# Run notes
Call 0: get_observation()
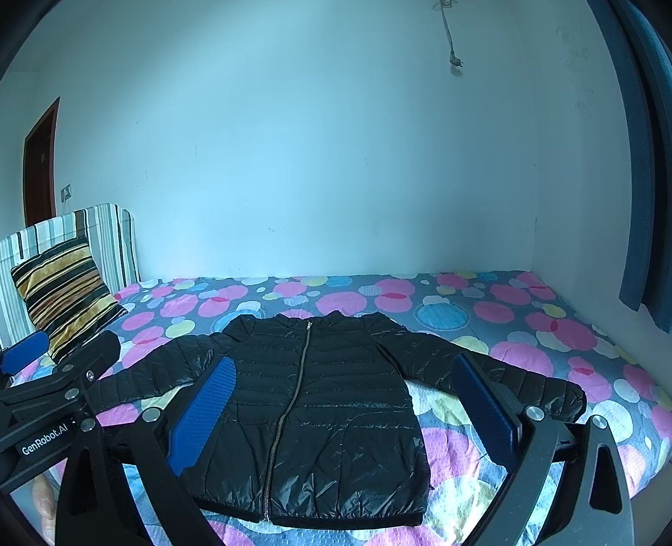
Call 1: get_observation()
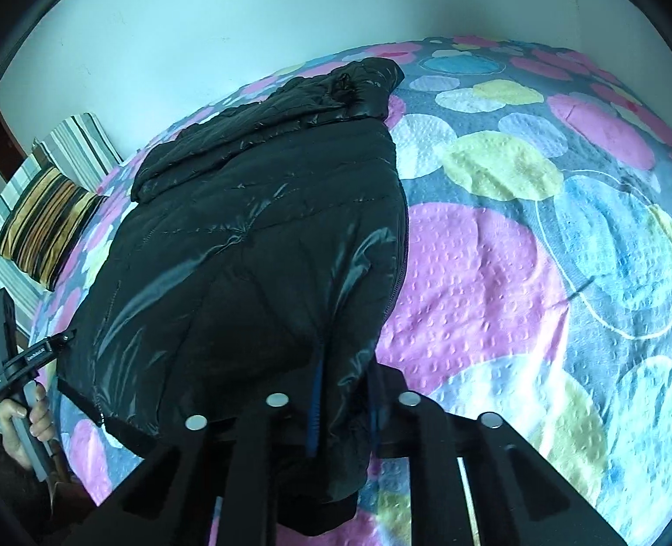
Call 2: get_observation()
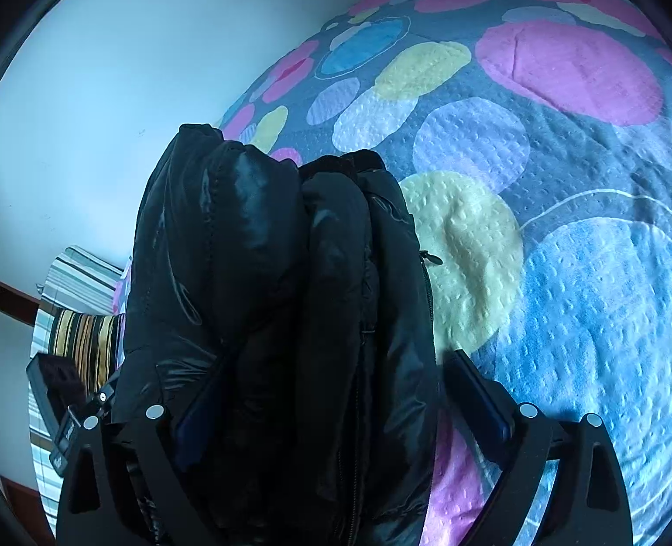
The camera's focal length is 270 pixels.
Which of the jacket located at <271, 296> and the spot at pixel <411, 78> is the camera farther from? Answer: The spot at pixel <411, 78>.
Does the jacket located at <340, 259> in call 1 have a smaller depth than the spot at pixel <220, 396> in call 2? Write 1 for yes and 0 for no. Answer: 0
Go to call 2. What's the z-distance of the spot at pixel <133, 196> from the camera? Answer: About 0.757 meters.
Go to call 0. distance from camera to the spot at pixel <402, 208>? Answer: About 0.959 meters.
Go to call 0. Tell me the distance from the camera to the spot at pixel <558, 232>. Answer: About 0.752 meters.
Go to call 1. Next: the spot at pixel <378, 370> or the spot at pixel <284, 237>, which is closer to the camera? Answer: The spot at pixel <378, 370>.
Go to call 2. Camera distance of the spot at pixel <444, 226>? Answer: About 0.128 meters.
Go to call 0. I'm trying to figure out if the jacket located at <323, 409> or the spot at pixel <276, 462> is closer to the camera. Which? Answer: The spot at pixel <276, 462>.
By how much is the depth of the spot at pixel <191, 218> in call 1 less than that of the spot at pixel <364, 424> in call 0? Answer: 0.158 meters.
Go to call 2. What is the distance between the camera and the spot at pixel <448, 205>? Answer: About 0.130 meters.
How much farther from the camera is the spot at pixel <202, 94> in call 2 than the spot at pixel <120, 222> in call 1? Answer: 0.141 meters.
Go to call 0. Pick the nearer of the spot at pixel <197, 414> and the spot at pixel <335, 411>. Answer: The spot at pixel <197, 414>.
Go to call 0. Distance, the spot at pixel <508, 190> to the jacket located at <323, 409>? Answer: About 1.038 meters.
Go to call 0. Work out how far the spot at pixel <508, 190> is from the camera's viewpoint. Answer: About 0.886 meters.
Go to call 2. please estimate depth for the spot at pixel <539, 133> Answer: About 0.100 meters.
